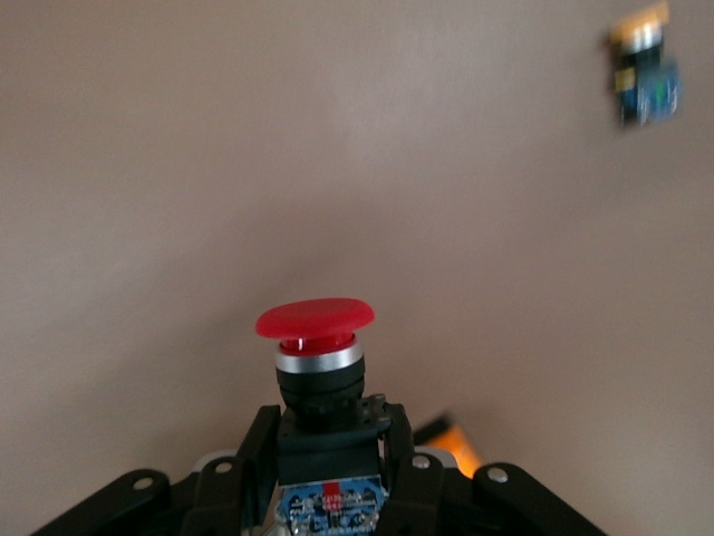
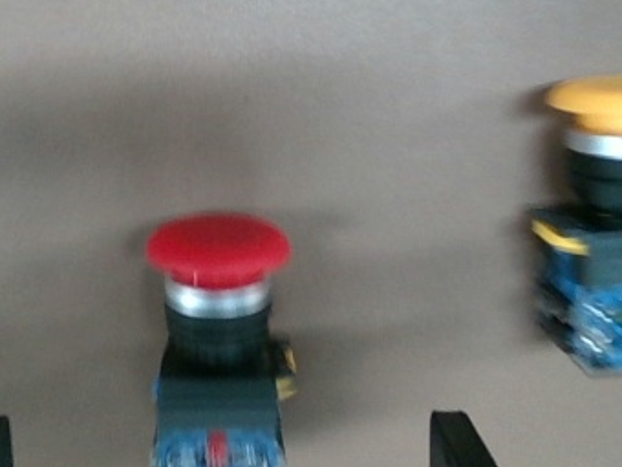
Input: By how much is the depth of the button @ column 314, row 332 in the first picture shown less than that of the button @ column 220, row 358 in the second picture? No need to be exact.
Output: 58 mm
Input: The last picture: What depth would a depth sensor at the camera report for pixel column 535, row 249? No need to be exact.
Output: 215 mm
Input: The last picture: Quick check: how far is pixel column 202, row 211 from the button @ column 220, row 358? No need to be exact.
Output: 42 mm
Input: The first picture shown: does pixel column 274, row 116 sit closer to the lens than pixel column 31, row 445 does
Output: yep
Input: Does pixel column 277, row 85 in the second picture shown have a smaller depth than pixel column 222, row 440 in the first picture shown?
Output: yep
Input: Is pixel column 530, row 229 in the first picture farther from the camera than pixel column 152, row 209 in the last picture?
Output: yep
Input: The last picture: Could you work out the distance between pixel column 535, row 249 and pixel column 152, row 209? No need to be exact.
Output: 113 mm
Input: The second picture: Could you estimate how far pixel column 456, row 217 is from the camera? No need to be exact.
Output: 210 mm
